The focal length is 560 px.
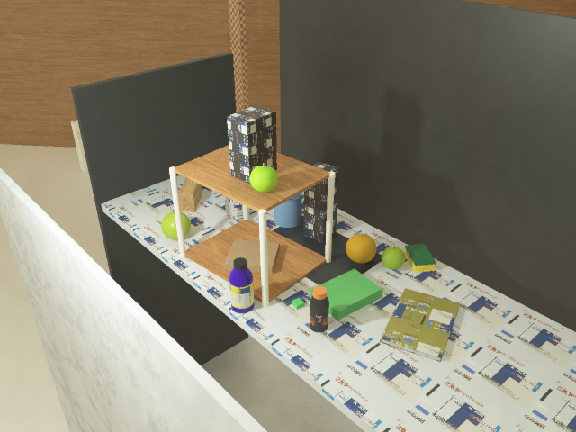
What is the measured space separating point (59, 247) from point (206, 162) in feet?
1.32

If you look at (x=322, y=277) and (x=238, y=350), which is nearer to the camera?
(x=322, y=277)

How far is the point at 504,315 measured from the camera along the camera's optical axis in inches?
50.62

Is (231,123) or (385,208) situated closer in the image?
(231,123)

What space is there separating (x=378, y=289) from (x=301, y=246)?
0.28 meters

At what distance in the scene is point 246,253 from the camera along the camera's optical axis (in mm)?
1448

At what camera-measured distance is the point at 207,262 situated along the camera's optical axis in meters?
1.45

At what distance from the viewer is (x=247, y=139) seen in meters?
1.24

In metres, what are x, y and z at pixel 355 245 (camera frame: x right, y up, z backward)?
(0.174, -0.075, -1.423)

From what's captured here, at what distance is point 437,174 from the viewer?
166.8 centimetres

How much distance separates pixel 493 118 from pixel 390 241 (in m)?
0.43

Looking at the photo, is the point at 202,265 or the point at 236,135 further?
the point at 202,265

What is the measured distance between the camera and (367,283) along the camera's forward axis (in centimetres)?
134.3

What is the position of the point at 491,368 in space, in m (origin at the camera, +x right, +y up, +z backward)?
(0.420, -0.314, -1.146)

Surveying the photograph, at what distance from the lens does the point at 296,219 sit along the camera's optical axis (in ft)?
5.27

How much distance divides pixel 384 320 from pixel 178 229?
1.875 ft

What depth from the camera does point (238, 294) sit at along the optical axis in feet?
4.15
